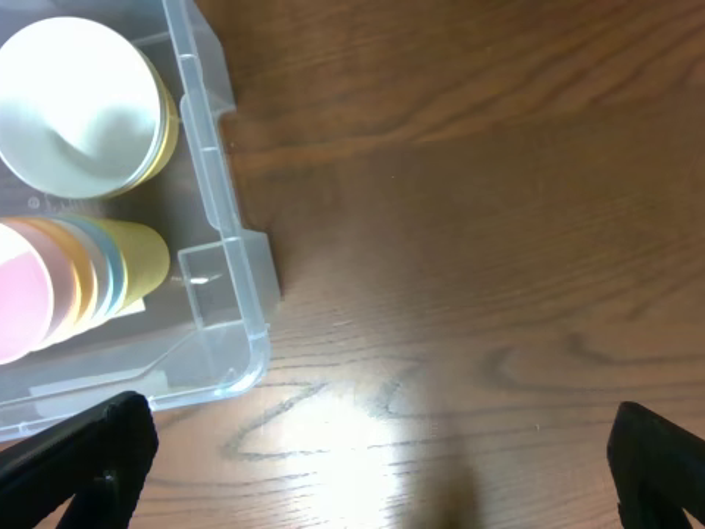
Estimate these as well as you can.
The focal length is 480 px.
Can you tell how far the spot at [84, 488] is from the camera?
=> Approximately 81 mm.
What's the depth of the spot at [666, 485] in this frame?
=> Approximately 74 mm.
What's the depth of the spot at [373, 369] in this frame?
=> It's 410 mm away.
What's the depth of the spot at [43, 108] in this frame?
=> 362 mm from the camera.
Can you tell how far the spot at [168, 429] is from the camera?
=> I'd say 431 mm.
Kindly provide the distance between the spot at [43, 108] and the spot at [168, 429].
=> That's roughly 280 mm.
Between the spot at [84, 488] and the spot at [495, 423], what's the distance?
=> About 380 mm, straight-line.
